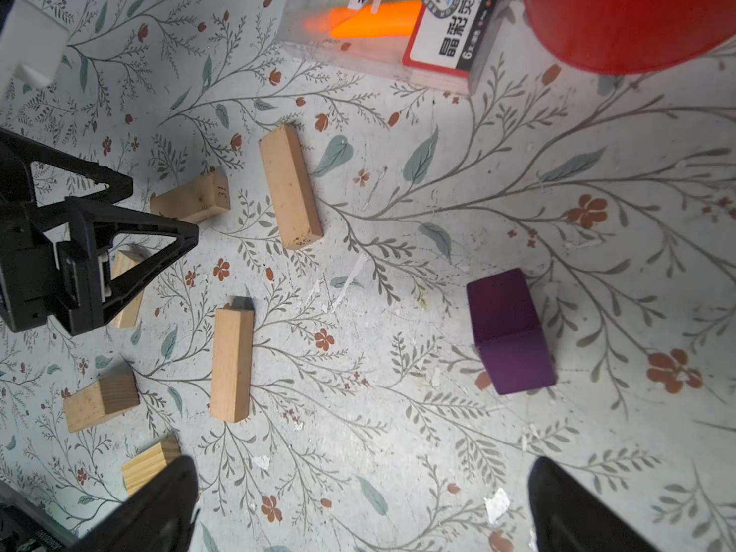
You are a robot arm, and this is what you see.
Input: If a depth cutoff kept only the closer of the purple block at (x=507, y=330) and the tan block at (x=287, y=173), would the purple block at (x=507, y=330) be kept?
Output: yes
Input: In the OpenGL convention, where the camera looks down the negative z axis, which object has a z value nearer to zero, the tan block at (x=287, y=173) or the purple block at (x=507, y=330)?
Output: the purple block
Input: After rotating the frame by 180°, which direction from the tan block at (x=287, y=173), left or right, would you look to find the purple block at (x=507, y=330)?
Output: left
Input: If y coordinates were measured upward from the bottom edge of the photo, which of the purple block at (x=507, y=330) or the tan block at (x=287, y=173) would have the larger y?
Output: the tan block
